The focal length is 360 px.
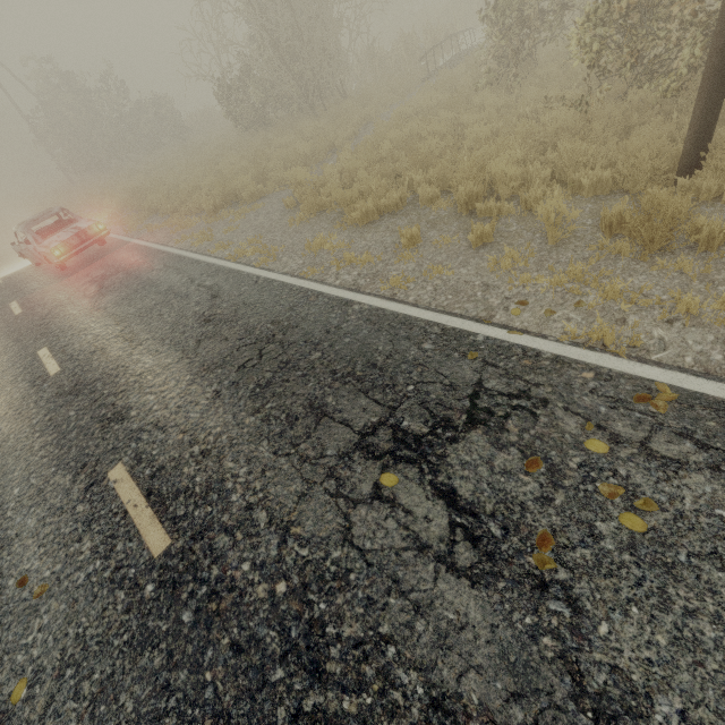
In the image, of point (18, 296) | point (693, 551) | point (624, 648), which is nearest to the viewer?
point (624, 648)

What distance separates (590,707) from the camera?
1.82 meters

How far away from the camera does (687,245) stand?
166 inches

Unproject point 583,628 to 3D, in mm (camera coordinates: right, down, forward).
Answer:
(1240, 1487, 2029)

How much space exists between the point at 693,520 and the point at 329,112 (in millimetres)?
18312

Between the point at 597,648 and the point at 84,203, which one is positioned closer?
the point at 597,648

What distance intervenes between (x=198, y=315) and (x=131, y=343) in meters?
1.23

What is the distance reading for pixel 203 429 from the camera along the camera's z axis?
163 inches

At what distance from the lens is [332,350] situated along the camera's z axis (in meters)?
4.50

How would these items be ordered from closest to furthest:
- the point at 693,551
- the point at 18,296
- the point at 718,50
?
the point at 693,551
the point at 718,50
the point at 18,296

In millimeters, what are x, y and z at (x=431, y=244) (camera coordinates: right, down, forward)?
(1139, -1967, 6023)

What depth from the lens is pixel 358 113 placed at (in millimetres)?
14820

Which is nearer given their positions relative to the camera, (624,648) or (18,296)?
(624,648)

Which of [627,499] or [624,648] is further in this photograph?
[627,499]

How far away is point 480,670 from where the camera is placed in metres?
2.03

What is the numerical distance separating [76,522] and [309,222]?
22.9 ft

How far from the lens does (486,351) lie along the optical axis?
3779 mm

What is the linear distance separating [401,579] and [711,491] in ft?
6.85

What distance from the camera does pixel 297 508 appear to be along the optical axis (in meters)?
3.08

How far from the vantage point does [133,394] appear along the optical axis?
16.7 ft

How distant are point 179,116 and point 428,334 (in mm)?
31947

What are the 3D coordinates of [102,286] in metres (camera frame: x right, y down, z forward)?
(-6.45, -1.90, 8.99)

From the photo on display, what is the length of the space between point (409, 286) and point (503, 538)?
370cm
